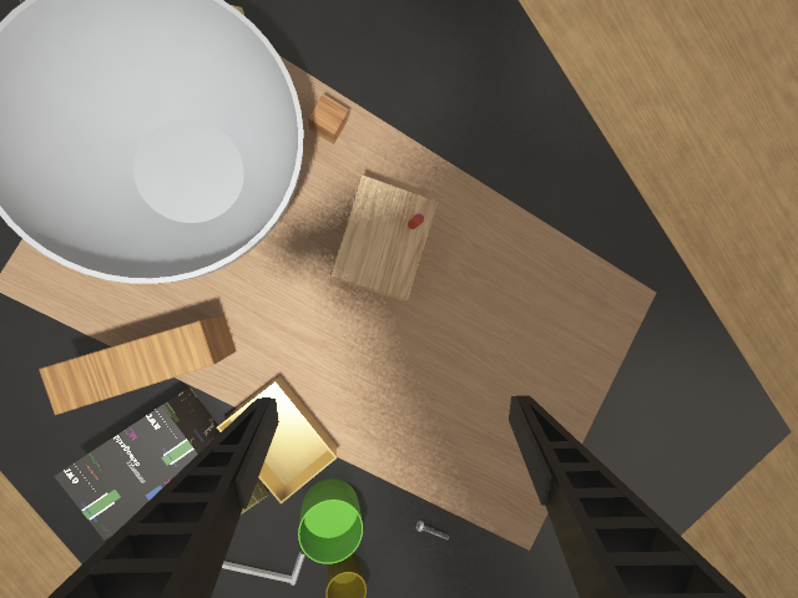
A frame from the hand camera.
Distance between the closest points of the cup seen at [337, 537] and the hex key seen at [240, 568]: 0.023 meters
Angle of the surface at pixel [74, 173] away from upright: 35°
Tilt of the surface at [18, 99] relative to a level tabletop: 73°
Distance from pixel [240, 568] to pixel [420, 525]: 0.193 meters
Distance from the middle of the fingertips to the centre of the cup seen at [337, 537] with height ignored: 0.192 meters
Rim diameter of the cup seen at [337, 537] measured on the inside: 0.059 meters
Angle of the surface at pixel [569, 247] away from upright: 89°
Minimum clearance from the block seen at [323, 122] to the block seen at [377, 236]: 0.052 meters
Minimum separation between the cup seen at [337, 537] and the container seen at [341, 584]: 0.018 meters
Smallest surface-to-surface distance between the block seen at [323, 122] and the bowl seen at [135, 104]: 0.038 meters
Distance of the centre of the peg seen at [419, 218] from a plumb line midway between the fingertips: 0.127 meters
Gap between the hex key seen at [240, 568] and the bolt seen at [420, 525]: 0.120 meters
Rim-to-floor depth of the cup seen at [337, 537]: 0.043 meters
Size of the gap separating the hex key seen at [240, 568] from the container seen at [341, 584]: 0.027 meters
